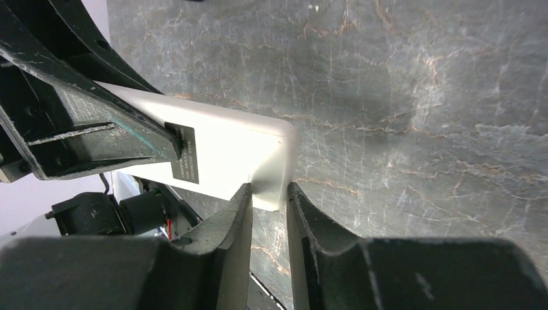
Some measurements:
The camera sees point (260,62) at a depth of 24.6 centimeters.
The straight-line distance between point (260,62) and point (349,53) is 8.8 centimeters.
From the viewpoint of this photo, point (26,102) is 14.2 centimeters away.
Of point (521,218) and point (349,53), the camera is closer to point (521,218).
